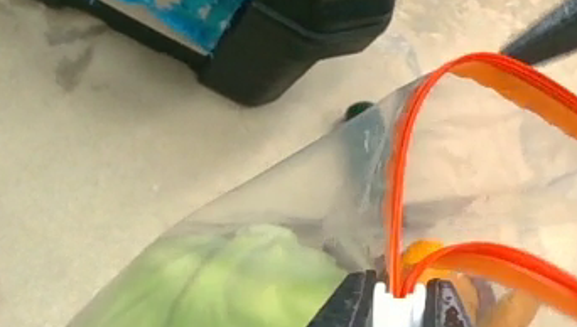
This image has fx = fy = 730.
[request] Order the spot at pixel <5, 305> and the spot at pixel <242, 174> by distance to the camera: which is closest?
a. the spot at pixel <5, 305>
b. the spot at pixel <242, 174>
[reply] a. the spot at pixel <5, 305>
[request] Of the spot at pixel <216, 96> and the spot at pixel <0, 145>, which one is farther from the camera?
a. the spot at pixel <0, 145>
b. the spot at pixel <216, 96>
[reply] b. the spot at pixel <216, 96>
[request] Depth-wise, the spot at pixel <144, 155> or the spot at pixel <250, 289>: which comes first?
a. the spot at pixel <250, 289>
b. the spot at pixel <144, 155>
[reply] a. the spot at pixel <250, 289>
